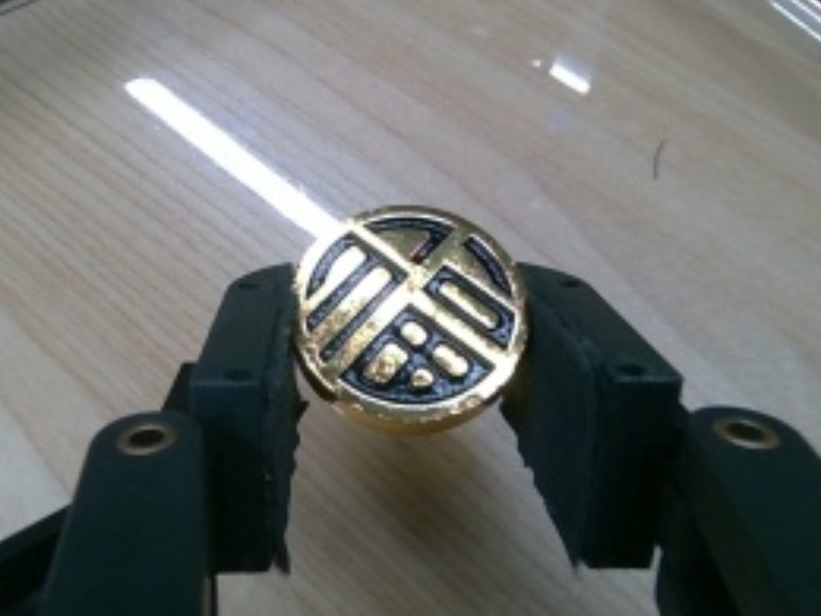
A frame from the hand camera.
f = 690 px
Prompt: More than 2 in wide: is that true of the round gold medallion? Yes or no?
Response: No

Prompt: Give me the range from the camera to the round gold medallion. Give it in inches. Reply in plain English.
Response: From the lens, the round gold medallion is about 3.7 in away.

